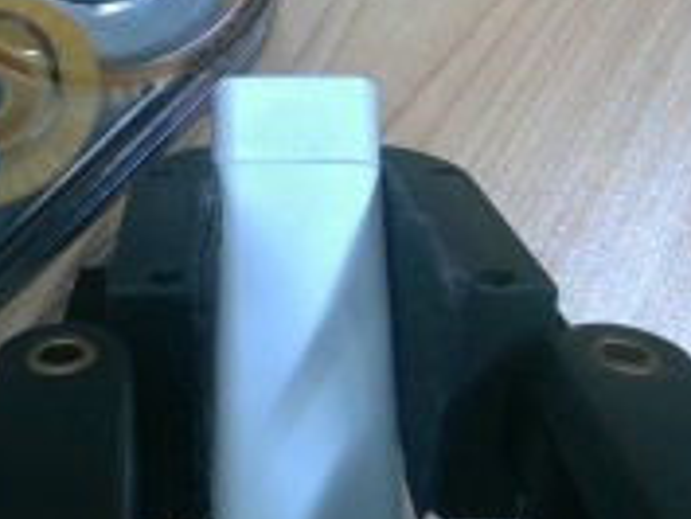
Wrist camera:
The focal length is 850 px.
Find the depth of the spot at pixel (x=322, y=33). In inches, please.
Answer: Roughly 5.0 inches.
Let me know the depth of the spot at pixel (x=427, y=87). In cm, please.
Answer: It's about 12.6 centimetres away.
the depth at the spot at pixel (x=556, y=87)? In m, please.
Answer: Estimated at 0.129 metres.
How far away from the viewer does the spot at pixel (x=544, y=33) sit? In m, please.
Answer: That's 0.132 metres.
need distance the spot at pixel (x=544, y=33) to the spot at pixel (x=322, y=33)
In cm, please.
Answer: approx 3.4 centimetres
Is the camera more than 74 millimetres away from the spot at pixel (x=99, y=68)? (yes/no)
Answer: yes
